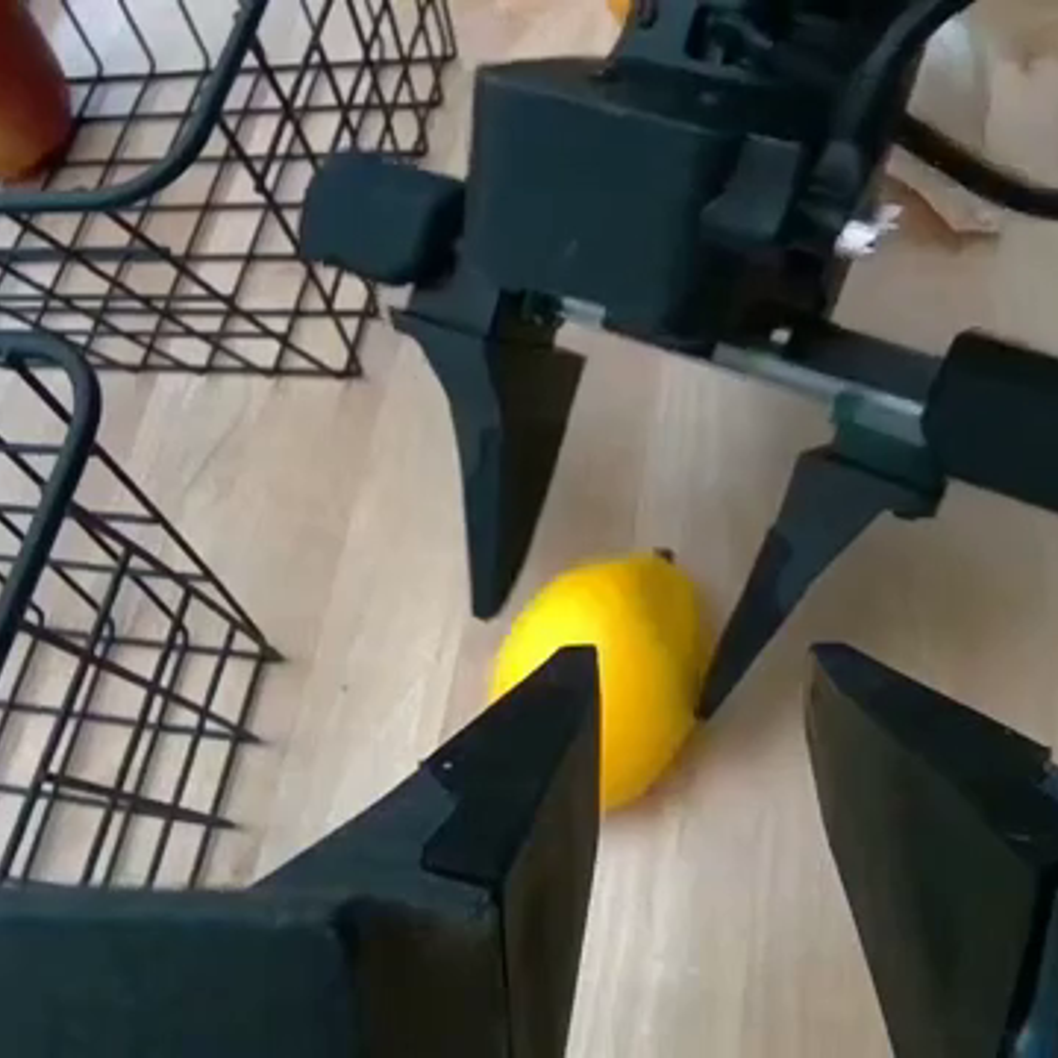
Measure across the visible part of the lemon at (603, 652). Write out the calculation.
Actual size: about 5.0 cm
Opposite edges: (542, 591), (686, 734)
Size in the image = sqrt((686 - 542)^2 + (734 - 591)^2) = 203 px
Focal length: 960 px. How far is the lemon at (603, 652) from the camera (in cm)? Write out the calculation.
Distance from the camera = focal length * actual size / size in the image = 960 * 5.0 / 203 = 23.6 cm
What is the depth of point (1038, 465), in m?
0.169
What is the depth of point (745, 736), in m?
0.259
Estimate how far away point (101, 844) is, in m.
0.279
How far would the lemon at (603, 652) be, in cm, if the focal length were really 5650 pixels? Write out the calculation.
Distance from the camera = focal length * actual size / size in the image = 5650 * 5.0 / 203 = 139.2 cm
